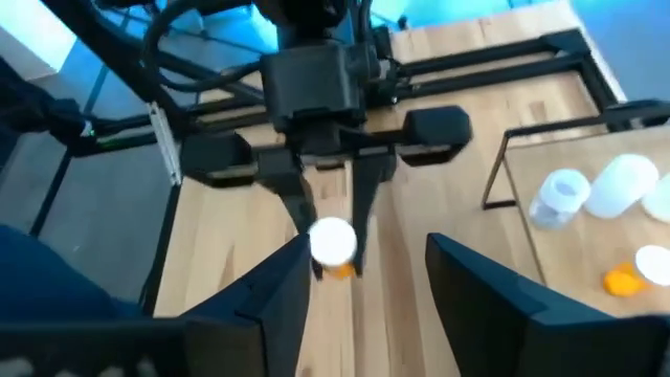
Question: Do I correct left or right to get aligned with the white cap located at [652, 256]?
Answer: right

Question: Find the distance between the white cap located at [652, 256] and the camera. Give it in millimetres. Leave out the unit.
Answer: 235

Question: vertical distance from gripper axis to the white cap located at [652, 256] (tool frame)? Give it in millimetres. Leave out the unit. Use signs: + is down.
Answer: 71

